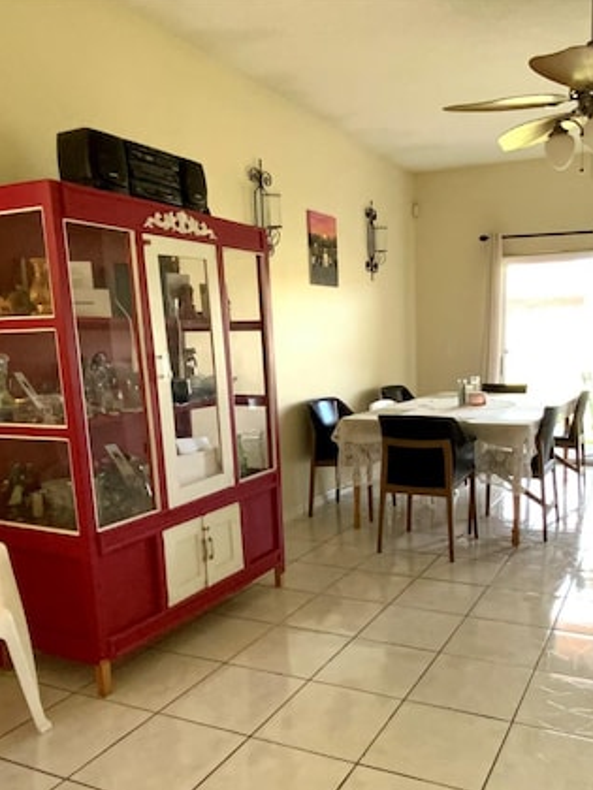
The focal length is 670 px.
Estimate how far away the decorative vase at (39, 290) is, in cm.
226.2
